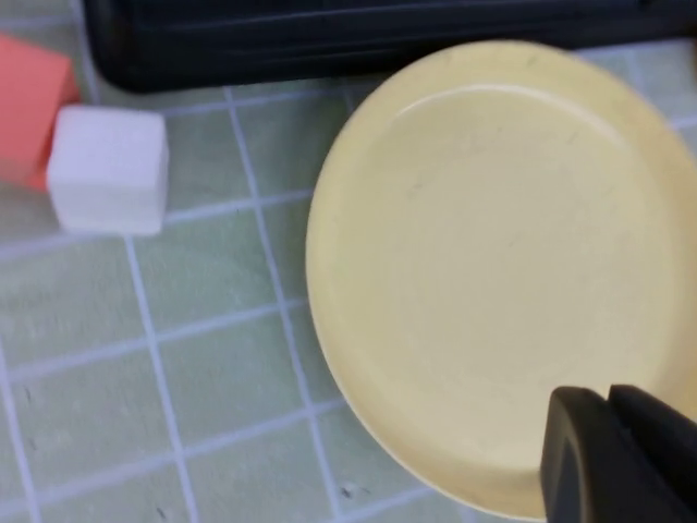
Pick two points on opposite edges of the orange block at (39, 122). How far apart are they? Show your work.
Real span ≈ 4.4 cm
Edges: (39, 46), (39, 187)
Span in pixels = 187 - 46 = 141 px
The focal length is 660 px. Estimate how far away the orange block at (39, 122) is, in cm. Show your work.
Distance = focal length * real span / span in pixels = 660 * 4.4 / 141 = 20.6 cm
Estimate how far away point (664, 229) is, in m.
0.296
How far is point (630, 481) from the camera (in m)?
0.081
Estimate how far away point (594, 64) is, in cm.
30.2
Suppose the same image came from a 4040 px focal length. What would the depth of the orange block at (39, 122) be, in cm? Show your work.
Distance = focal length * real span / span in pixels = 4040 * 4.4 / 141 = 126.1 cm
